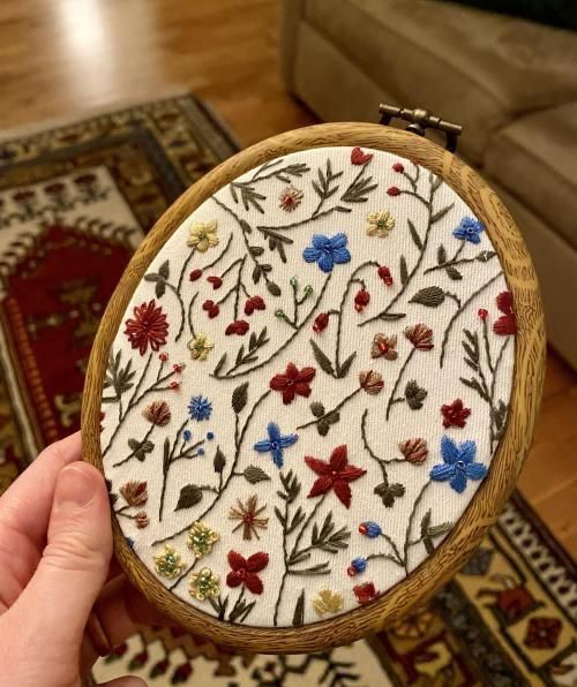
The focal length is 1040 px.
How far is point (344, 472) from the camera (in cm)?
36.4
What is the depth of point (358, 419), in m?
0.366
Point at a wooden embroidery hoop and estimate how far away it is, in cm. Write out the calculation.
Location: (507, 445)
Edges: (290, 652), (405, 131)
Size in the image = sqrt((405 - 290)**2 + (652 - 131)**2) = 534 px
Actual size ~ 18.5 cm
Distance from the camera = focal length * actual size / size in the image = 1040 * 18.5 / 534 = 36.0 cm
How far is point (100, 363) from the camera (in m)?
0.392
